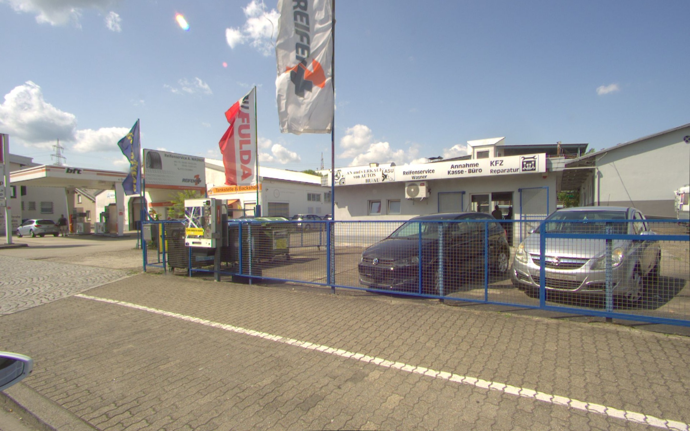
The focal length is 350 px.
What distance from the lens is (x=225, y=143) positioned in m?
13.2

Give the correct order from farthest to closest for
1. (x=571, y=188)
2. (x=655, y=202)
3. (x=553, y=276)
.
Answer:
(x=571, y=188) → (x=655, y=202) → (x=553, y=276)

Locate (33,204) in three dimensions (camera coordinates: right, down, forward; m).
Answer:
(-42.36, -2.36, 47.95)

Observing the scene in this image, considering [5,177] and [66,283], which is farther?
[5,177]

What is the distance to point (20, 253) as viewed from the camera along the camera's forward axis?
608 inches

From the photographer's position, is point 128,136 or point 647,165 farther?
point 647,165

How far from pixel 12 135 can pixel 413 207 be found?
906 inches

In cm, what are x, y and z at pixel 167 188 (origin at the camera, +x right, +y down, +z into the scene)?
(-504, -92, 1000)

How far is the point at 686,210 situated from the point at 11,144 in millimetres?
38978

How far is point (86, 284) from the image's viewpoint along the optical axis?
302 inches

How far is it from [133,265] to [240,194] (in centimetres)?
2113

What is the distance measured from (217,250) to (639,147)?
3147 centimetres

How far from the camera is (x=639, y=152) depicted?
26.4 meters

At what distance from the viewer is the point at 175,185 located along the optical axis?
1021cm

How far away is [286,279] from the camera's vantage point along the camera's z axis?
844 cm

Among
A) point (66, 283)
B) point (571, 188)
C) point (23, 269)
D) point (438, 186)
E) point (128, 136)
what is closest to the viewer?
point (66, 283)

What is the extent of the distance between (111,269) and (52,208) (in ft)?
173

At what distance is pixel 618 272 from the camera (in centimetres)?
419

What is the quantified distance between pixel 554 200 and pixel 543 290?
8.79 m

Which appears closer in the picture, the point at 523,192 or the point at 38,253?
the point at 523,192

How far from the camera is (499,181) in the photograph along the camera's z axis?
13.5m

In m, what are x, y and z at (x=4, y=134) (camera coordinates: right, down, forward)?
(-19.26, -4.75, 19.90)

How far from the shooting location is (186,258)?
28.1 feet
